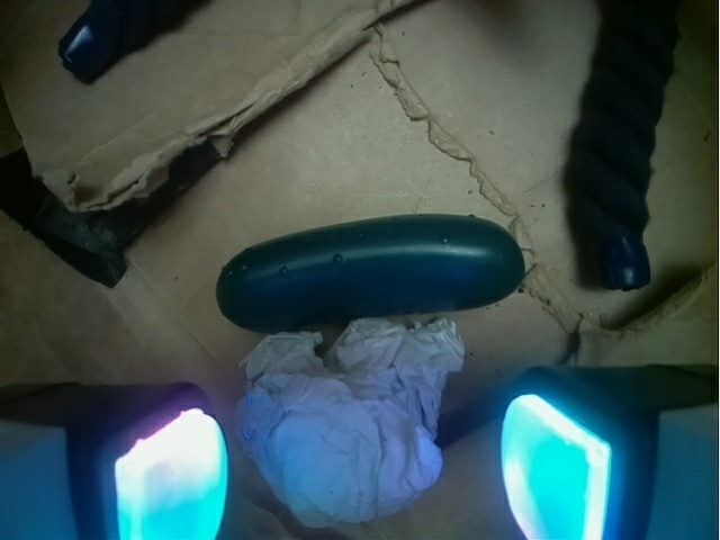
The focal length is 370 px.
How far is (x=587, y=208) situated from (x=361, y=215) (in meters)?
0.059

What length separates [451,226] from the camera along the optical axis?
85 millimetres

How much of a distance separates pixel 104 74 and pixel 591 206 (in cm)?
13.8

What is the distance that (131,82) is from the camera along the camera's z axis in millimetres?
100

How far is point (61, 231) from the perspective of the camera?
10.1 centimetres

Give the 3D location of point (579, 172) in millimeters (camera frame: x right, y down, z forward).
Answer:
(62, -27, 93)

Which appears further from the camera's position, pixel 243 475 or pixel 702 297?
pixel 243 475

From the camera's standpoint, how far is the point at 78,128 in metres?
0.100

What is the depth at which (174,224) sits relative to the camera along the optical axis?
109 mm

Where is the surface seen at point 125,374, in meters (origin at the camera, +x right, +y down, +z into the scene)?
(-0.064, 0.029, 0.107)

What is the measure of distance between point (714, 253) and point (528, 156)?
0.202ft

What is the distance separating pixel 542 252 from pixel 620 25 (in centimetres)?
6.1

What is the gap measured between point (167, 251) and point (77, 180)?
3.6cm

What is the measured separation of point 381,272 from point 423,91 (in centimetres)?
5.4

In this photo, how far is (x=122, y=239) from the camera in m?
0.107

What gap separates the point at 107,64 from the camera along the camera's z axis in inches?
3.94

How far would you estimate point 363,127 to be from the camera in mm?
102

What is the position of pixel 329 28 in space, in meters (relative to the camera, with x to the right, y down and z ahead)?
(-0.003, -0.066, 0.097)

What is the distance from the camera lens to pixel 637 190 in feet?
0.279
